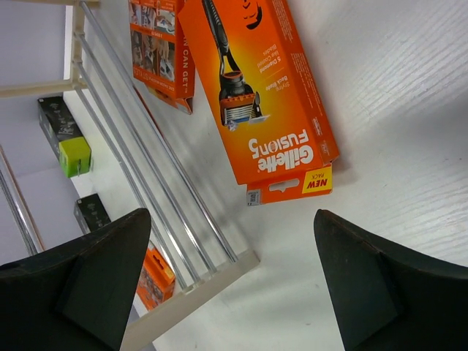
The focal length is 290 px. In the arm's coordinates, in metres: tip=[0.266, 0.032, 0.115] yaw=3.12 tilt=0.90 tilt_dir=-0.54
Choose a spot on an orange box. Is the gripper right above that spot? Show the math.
Orange box: pixel (246, 47)
Going straight down, the gripper lands at: (325, 161)
Error right in the image ~ -0.081 m
Error up in the image ~ 0.071 m
Image right, in the arm's axes = (cos(yaw), sin(yaw)) = (cos(3.12), sin(3.12)) = (-1.000, 0.022)
Image up, in the arm's axes = (-sin(yaw), cos(yaw)) = (-0.022, -1.000)
Move = error right * image right + error up * image up = -0.081 * (-1.000, 0.022) + 0.071 * (-0.022, -1.000) = (0.079, -0.073) m
New position = tip + move = (0.266, 0.032) + (0.079, -0.073) = (0.345, -0.041) m
Distance to move = sqrt(0.079**2 + (-0.073)**2) = 0.108 m
Lined up (within 0.02 m)? 0.108 >= 0.02, so no
